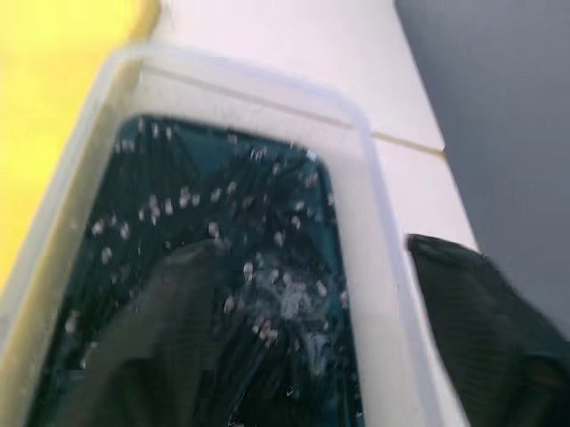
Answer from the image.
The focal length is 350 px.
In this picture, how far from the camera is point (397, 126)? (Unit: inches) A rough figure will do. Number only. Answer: 13
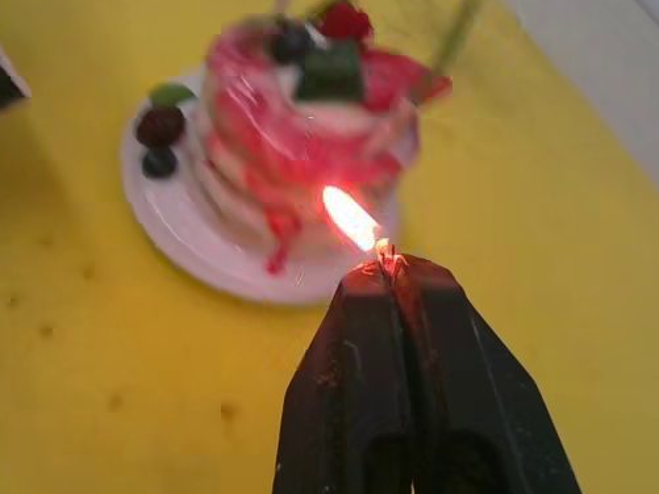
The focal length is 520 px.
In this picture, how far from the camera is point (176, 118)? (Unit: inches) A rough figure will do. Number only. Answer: 8
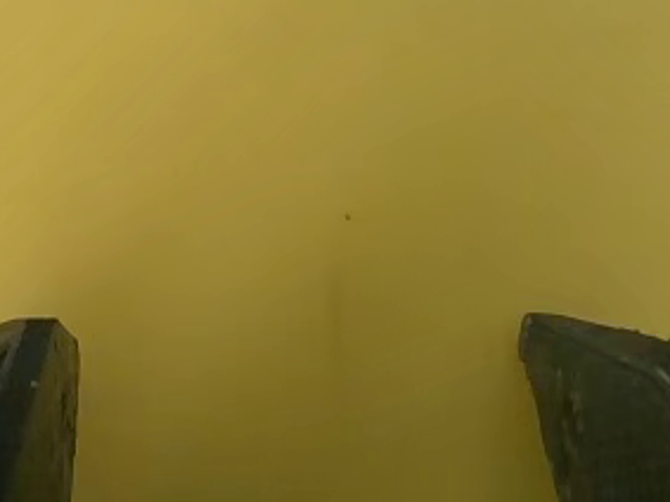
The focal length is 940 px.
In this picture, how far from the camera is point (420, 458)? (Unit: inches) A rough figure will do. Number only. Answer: 4
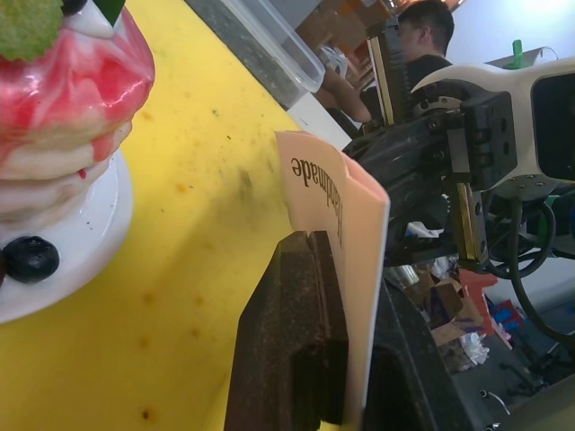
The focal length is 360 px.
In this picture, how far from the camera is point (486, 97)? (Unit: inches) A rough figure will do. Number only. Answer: 6
